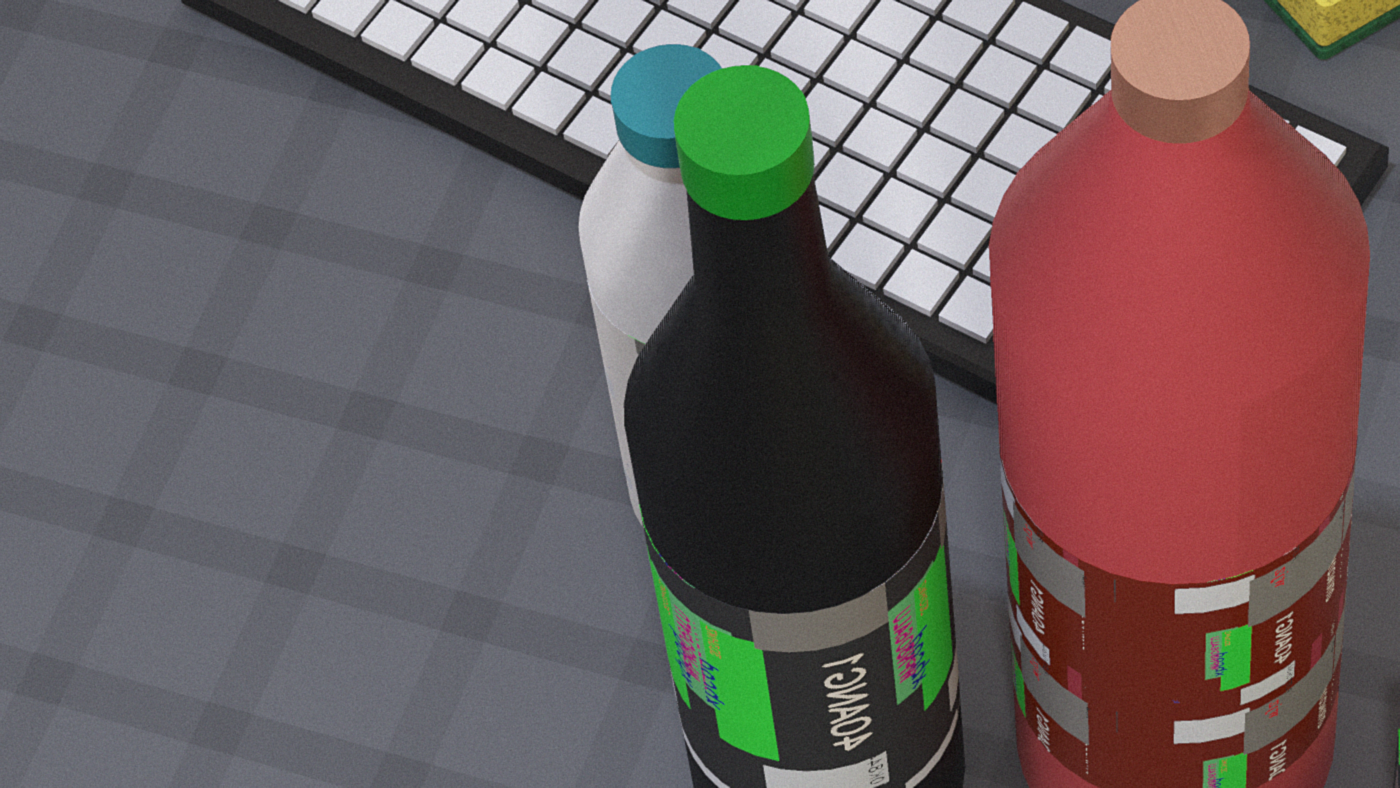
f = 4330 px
**Hey, which is nearer the camera, the spot at column 216, row 141 or the bottle at column 791, row 479? Tell me briefly.**
The bottle at column 791, row 479 is in front.

**Hey, which is nearer the camera, the spot at column 569, row 10 or the spot at column 1094, row 247? Tell me briefly.**
The spot at column 1094, row 247 is in front.

**Hey, which is nearer the camera, the spot at column 627, row 528 or the spot at column 787, row 670? Tell me briefly.**
The spot at column 787, row 670 is in front.

**Hey, which is nearer the camera, the spot at column 438, row 501 or the spot at column 934, row 501? Tell me briefly.**
The spot at column 934, row 501 is in front.

**I need the actual distance from the bottle at column 791, row 479 to the spot at column 1094, row 247, not the on-screen one. Tell me briefly.**
Around 9.7 centimetres.

**Find the distance between the spot at column 787, row 670 and the spot at column 627, row 528. Tell me briefly.**
My estimate is 17.8 centimetres.

**If I drew a straight line from the spot at column 569, row 10 to the spot at column 216, row 141, how long would it be? Tell me briefly.**
Approximately 11.7 centimetres.

